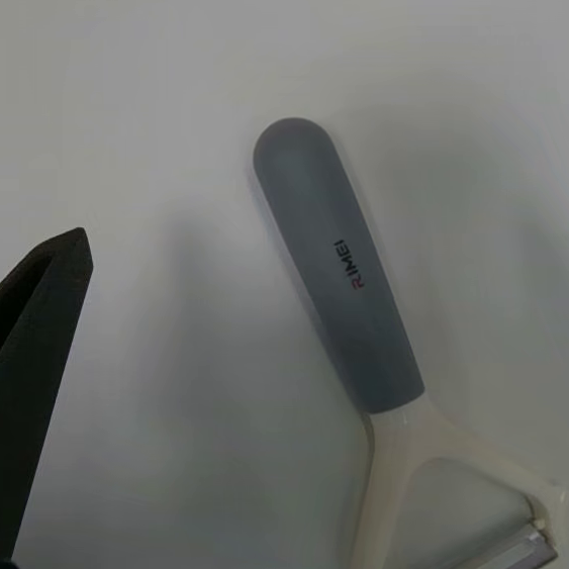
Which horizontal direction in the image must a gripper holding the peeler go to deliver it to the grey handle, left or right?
left

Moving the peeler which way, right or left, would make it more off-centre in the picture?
right

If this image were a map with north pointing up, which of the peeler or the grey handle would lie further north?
the grey handle

